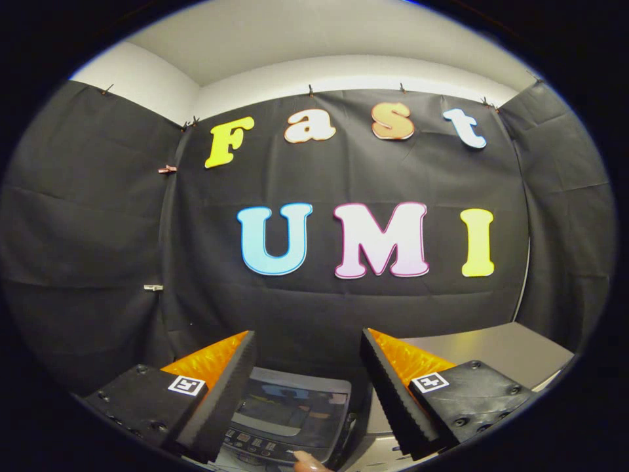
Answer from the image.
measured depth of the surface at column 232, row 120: 101.6 centimetres
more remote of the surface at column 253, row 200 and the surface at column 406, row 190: The surface at column 253, row 200
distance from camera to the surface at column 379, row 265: 75.7 centimetres
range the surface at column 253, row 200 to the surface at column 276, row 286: 42.6 centimetres
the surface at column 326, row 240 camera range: 80.8 centimetres
